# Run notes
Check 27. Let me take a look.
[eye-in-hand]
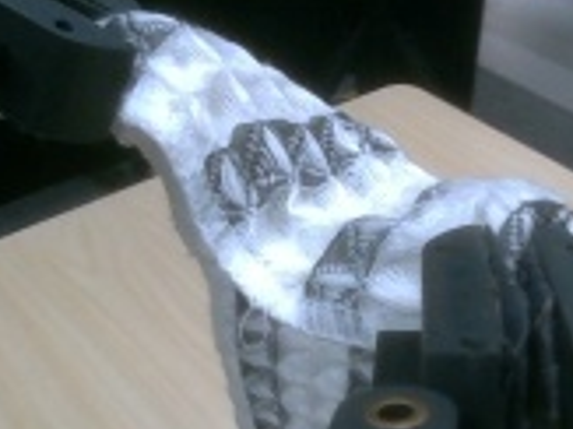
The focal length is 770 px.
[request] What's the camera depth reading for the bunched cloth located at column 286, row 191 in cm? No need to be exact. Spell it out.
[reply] Twelve centimetres
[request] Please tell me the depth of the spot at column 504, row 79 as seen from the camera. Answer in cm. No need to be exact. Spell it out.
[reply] Two hundred three centimetres
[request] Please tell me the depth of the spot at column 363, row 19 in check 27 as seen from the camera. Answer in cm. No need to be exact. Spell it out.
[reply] One hundred sixty-two centimetres
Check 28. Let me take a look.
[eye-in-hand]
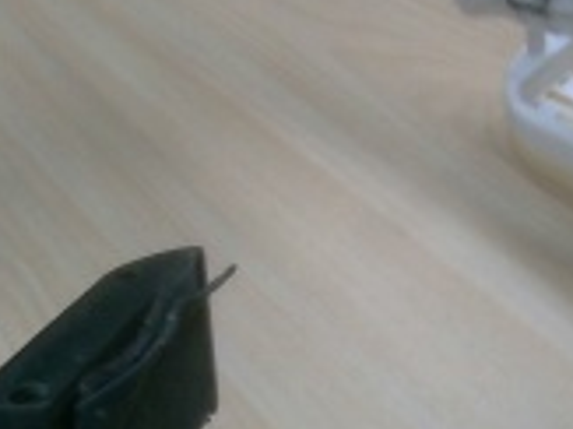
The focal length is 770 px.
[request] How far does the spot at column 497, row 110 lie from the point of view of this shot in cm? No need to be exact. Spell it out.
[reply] Thirty-one centimetres
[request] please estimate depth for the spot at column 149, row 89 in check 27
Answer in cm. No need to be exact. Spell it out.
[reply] Fourteen centimetres
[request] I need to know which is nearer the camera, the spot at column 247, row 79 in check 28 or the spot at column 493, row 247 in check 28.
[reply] The spot at column 493, row 247 in check 28
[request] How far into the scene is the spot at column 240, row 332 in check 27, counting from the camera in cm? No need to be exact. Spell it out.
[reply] Eleven centimetres
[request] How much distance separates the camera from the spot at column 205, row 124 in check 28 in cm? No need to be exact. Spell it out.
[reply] Thirty-five centimetres
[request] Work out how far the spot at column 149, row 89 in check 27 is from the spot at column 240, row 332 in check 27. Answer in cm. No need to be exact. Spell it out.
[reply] Five centimetres
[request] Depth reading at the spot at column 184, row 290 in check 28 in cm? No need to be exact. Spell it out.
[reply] Nine centimetres
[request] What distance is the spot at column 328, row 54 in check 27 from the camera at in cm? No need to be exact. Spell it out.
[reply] One hundred sixty-one centimetres
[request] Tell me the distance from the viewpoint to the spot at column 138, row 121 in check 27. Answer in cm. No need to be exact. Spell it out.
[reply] Thirteen centimetres
